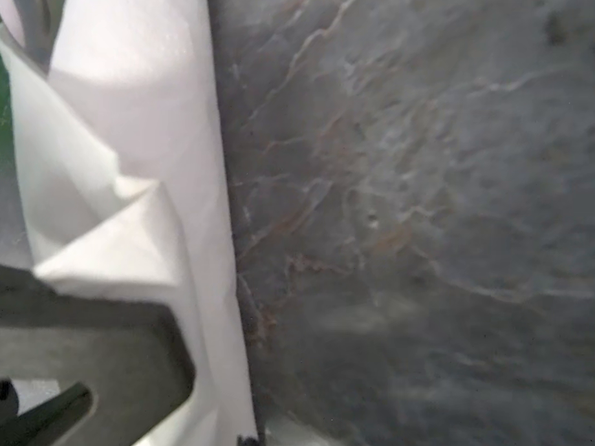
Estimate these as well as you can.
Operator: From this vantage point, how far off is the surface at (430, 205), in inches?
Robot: approximately 3.3 in
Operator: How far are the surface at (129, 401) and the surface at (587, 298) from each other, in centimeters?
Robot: approximately 7.2 cm
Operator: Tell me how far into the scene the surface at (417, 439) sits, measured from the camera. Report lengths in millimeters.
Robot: approximately 94 mm
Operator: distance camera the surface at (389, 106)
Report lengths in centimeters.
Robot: approximately 8.3 cm
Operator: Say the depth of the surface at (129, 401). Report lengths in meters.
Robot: approximately 0.068 m
